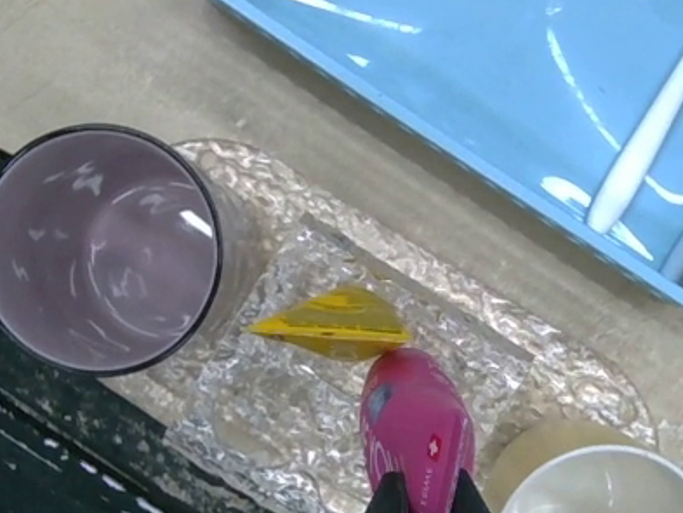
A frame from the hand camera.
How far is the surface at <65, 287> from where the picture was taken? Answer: It's about 12.8 inches away.
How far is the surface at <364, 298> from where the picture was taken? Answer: It's about 10.0 inches away.
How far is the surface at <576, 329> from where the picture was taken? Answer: It's about 13.6 inches away.
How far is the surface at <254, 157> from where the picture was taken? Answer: It's about 14.3 inches away.
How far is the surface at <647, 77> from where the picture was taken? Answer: It's about 13.5 inches away.
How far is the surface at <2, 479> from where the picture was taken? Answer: It's about 14.6 inches away.
